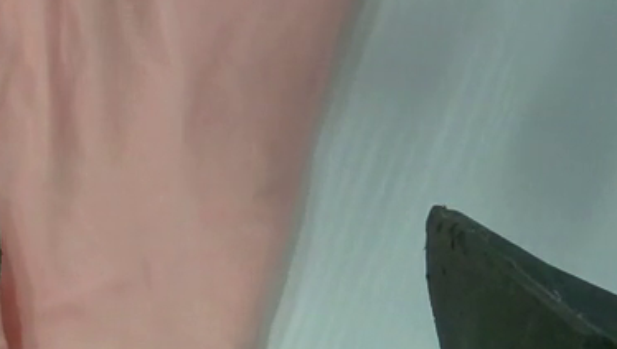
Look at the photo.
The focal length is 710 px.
Please determine how far apart the surface at (126, 300) and the surface at (502, 335) are. (Unit: centimetres) Roughly is fine. Digits only.
16
What's the as-the-crow-flies distance from the surface at (307, 153) to the surface at (467, 335)? (Unit: centimetres) Roughly is fine. Digits only.
9
camera to the surface at (126, 300) distance pls
(Unit: centimetres) Roughly is fine. Digits only.
24
Judging by depth only, is the surface at (80, 262) nearer to the viewer than the surface at (307, 153)? Return a boolean.
false
What is the distance between the camera and the surface at (502, 335)? (Unit: centimetres) Roughly is fine. Digits only.
11
